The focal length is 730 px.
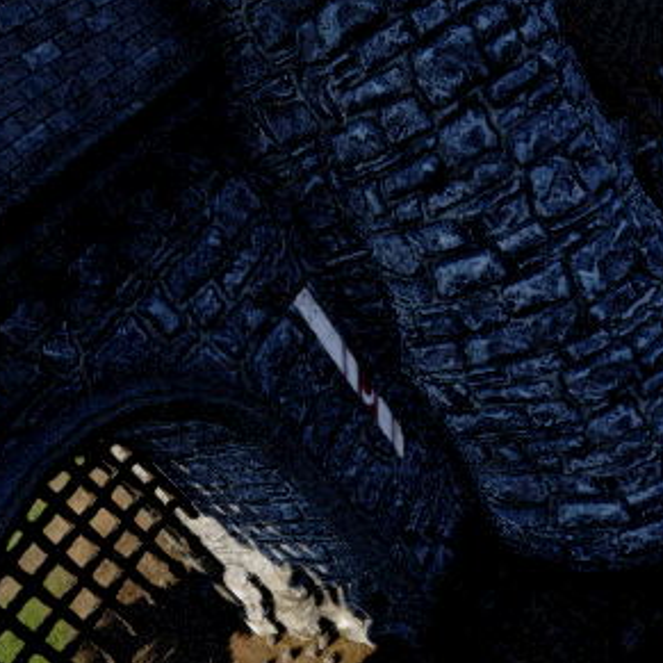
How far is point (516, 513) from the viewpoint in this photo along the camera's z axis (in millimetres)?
11035

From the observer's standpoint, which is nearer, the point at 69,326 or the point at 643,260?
the point at 69,326

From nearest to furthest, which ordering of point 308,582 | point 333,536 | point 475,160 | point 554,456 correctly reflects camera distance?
point 475,160 → point 554,456 → point 333,536 → point 308,582

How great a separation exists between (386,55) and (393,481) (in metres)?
6.21

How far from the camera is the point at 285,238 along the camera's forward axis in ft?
33.7

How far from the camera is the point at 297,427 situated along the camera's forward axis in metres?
9.79

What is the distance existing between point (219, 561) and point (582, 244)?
856 centimetres

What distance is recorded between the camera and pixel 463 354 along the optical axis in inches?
378

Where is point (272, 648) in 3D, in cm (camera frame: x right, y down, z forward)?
(-106, 587, 1321)

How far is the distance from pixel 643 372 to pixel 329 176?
475 cm

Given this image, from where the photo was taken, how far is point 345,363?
9284mm

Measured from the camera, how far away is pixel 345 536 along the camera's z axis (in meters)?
10.0

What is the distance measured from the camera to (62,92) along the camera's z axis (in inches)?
293

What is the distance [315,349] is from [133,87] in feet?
13.4

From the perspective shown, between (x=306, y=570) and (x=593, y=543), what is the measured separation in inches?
180

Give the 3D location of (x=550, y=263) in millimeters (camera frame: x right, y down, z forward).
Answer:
(2567, -776, 8409)

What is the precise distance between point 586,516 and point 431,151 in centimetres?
561

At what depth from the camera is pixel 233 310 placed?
929cm

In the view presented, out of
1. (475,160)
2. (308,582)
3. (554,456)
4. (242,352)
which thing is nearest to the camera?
(475,160)

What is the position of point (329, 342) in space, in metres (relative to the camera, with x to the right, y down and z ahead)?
(0.00, 0.17, 9.11)

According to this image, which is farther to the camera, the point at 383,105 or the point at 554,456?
the point at 554,456

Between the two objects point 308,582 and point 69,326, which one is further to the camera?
point 308,582

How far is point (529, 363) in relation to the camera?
9002 millimetres
